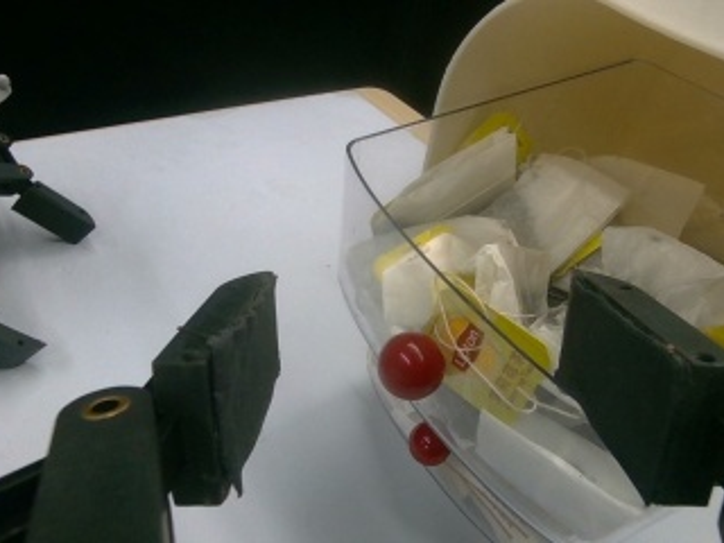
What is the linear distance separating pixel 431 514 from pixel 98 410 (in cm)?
20.2

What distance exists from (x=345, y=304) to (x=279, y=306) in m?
0.042

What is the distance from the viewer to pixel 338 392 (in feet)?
0.885

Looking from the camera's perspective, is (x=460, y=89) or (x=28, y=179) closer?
(x=460, y=89)

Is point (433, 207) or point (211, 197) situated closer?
point (433, 207)

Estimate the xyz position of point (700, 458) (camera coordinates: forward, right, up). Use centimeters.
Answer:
(6.9, 4.9, -2.7)

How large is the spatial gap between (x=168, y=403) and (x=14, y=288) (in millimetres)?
278

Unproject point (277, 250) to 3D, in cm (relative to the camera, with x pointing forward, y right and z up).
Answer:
(34.5, -5.9, 1.5)

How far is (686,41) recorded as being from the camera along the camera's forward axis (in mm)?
101

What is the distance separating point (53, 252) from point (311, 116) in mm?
268

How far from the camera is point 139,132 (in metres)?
0.418

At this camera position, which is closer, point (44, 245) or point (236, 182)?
point (44, 245)

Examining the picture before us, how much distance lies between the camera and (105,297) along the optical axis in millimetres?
292

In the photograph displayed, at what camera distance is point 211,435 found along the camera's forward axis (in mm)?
70

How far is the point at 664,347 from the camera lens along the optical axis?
0.071 metres

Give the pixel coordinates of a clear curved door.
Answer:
[372, 227]

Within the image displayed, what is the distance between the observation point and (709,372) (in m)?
0.066

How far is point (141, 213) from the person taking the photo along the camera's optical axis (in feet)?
1.146

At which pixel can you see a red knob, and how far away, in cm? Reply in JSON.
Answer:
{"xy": [412, 365], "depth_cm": 15.2}
